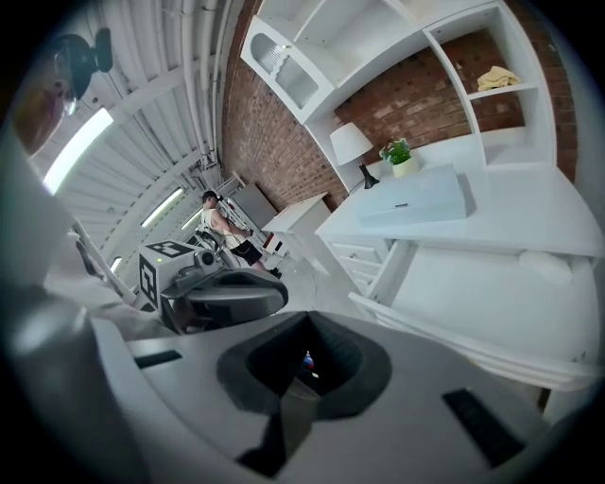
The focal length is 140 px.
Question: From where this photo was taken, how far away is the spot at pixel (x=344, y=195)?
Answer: 51.4 inches

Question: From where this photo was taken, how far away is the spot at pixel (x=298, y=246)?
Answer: 61.4 inches

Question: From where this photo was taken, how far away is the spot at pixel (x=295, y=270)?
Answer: 81.9 inches

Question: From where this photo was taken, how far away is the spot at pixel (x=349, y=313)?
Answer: 42.3 inches

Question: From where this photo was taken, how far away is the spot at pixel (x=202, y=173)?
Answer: 101.8 inches

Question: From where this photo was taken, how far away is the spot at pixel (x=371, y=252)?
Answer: 20.8 inches

